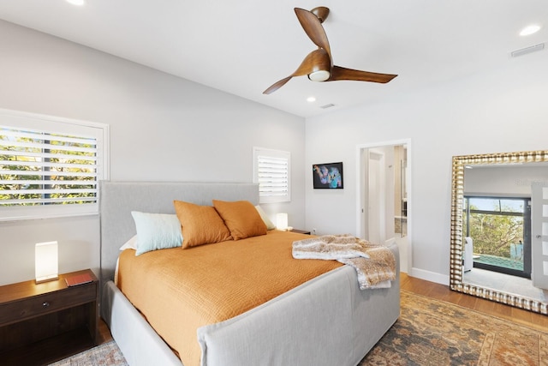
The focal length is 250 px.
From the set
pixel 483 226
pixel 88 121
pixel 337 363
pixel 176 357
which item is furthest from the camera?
pixel 483 226

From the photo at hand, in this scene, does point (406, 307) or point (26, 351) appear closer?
point (26, 351)

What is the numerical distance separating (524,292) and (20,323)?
4.96 metres

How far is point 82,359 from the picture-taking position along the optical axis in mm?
1962

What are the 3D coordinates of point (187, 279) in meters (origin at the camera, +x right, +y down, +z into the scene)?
(-0.57, 0.63, 1.65)

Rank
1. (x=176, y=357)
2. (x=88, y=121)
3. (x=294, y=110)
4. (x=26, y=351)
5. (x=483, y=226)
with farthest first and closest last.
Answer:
(x=294, y=110), (x=483, y=226), (x=88, y=121), (x=26, y=351), (x=176, y=357)

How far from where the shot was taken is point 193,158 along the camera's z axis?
3.37m

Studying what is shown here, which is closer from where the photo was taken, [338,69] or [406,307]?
[338,69]

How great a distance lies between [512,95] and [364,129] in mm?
1821

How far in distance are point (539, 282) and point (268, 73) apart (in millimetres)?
3834

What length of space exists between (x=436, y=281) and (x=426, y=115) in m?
2.31

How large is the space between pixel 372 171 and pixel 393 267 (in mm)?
3069

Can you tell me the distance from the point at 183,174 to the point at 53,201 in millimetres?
1304

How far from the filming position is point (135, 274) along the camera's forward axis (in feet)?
6.75

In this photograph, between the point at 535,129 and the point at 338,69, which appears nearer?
the point at 338,69

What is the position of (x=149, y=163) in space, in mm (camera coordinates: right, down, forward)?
(-1460, -231, 2953)

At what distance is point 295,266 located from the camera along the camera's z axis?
1914mm

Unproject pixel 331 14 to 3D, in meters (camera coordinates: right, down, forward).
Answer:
(0.46, -1.35, 2.02)

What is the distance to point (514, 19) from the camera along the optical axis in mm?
2070

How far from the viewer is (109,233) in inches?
101

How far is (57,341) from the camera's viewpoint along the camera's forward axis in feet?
7.15

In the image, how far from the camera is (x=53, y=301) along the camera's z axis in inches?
75.8

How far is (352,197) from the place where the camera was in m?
4.41
